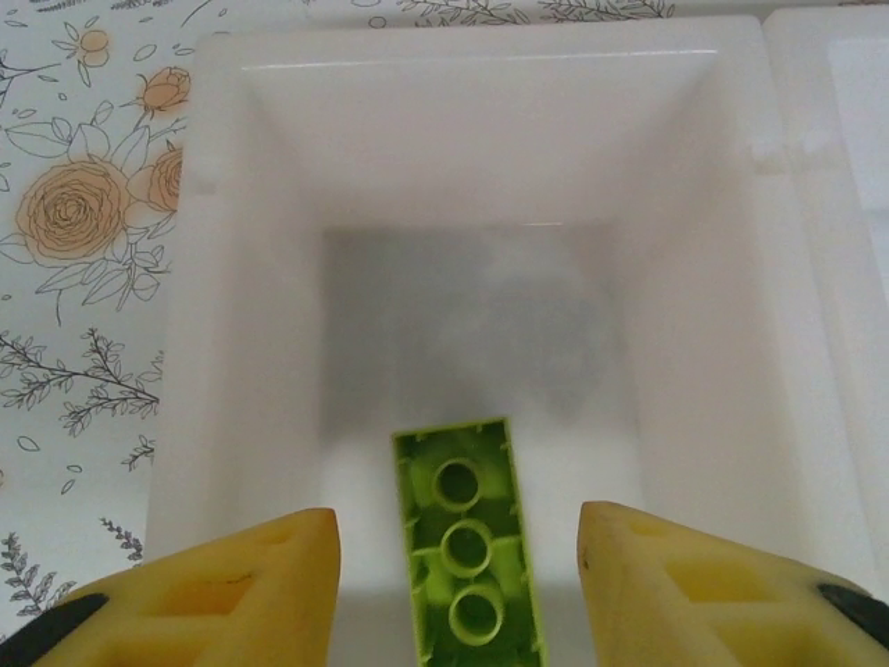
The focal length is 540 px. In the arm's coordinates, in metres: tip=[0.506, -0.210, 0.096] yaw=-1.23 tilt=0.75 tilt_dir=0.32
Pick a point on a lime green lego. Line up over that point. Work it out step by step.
Lime green lego: pixel (477, 617)
Spot straight below the gripper: (455, 521)
Error right in the image ≈ 0.006 m
Error up in the image ≈ -0.023 m
Image right, in the arm's axes = (cos(yaw), sin(yaw)) = (cos(-1.23), sin(-1.23)) = (0.334, -0.942)
Image up, in the arm's axes = (-sin(yaw), cos(yaw)) = (0.942, 0.334)
Move = error right × image right + error up × image up = 0.006 × (0.334, -0.942) + (-0.023) × (0.942, 0.334) = (-0.020, -0.013) m
New position = tip + move = (0.506, -0.210) + (-0.020, -0.013) = (0.486, -0.223) m
Length of the move = √((-0.020)² + (-0.013)²) = 0.024 m
Lined up before the move (within 0.02 m)? 0.024 ≥ 0.02, so no
